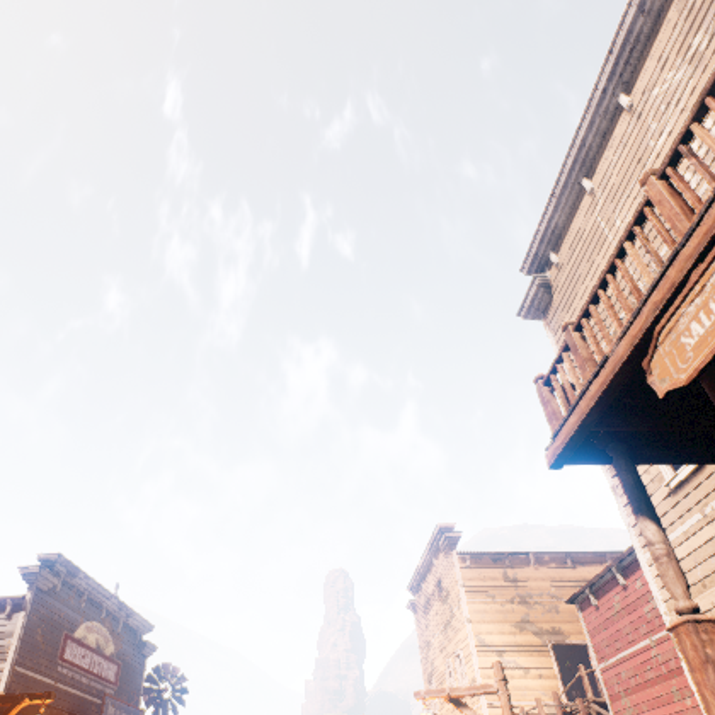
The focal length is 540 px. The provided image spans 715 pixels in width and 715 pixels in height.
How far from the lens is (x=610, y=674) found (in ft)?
54.0

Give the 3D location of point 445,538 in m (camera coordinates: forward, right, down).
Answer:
(25.54, 3.91, 8.64)

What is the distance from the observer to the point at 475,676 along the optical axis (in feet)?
71.2

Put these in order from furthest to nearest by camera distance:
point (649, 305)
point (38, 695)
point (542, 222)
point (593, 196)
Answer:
point (542, 222)
point (593, 196)
point (38, 695)
point (649, 305)

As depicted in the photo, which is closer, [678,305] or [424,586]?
[678,305]

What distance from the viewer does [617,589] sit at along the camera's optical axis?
645 inches

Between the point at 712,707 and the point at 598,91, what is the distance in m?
11.2

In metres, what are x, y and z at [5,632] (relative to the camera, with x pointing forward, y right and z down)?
(15.36, -11.40, 8.92)

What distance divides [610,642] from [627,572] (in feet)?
8.07

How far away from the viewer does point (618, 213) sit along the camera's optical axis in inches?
470

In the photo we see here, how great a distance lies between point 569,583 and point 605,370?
22.4 metres

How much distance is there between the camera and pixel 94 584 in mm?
19673

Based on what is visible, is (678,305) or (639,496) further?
(639,496)

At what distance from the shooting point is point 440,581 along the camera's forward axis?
27.2 m

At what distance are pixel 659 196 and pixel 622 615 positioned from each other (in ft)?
47.9

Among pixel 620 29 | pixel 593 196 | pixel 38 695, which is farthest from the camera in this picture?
pixel 593 196

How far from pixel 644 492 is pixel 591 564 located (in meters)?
22.1

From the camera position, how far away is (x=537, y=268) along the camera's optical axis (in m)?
15.1

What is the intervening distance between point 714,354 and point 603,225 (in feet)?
28.3

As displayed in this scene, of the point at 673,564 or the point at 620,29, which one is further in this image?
the point at 620,29

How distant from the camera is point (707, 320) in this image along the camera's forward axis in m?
4.67

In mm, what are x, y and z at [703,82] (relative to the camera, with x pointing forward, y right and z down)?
(9875, 5247, -4169)

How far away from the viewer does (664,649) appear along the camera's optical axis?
1429 cm
